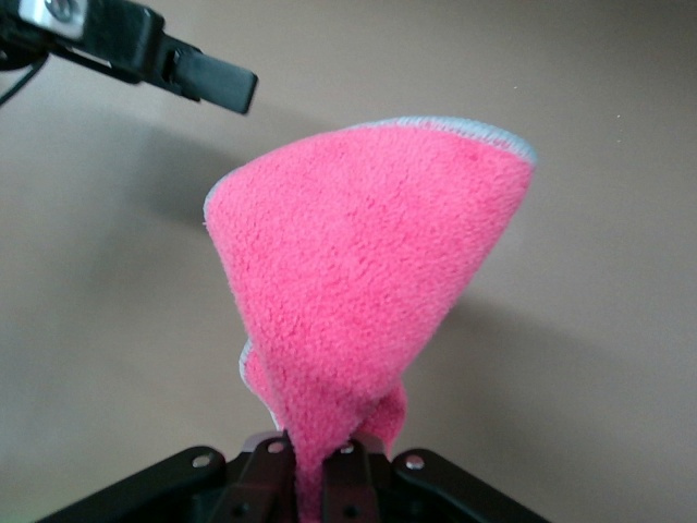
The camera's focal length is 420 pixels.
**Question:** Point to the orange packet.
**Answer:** I don't see an orange packet.

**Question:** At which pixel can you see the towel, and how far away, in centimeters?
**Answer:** [359, 295], 13.7 cm

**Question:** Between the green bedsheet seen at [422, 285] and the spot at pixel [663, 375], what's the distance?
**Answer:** I can't find the green bedsheet in this picture.

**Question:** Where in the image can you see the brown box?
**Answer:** I don't see any brown box in this image.

